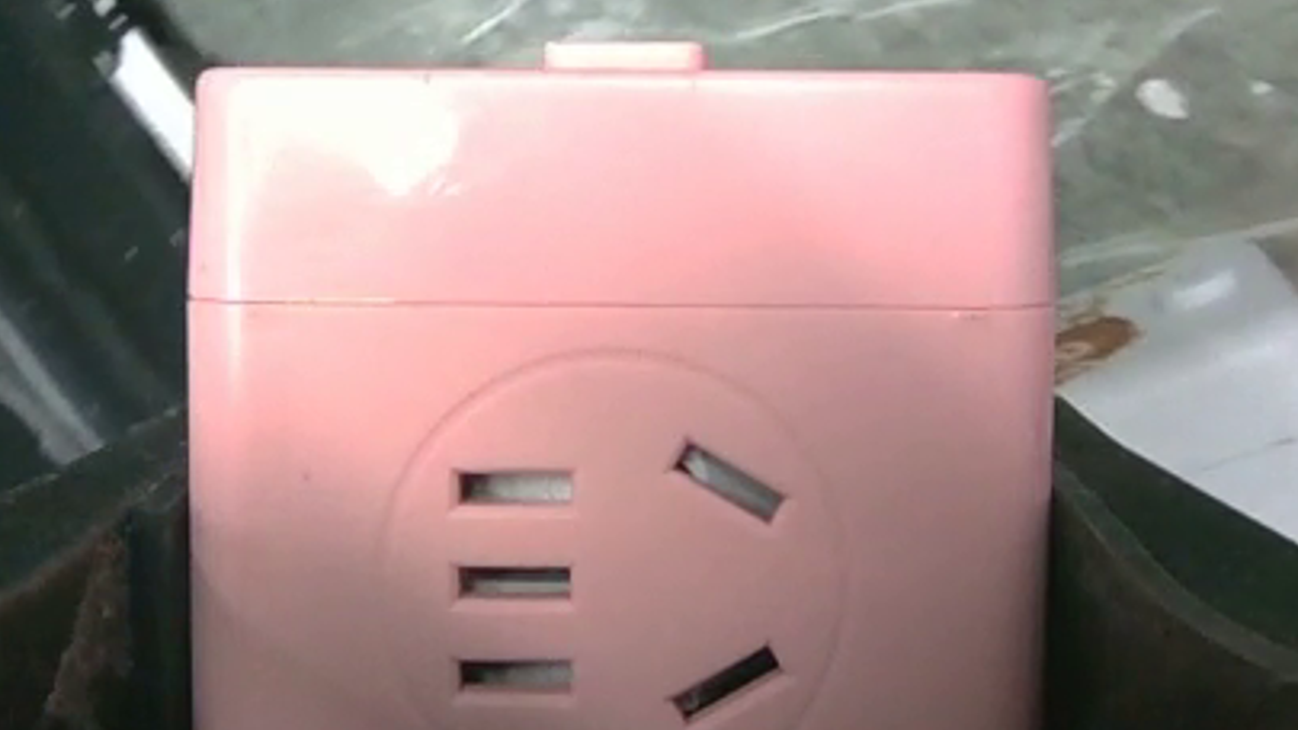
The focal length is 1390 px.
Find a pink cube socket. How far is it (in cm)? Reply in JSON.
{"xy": [623, 308], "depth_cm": 9.5}
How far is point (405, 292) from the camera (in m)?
0.095
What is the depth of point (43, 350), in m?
0.280
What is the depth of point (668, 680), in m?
0.096
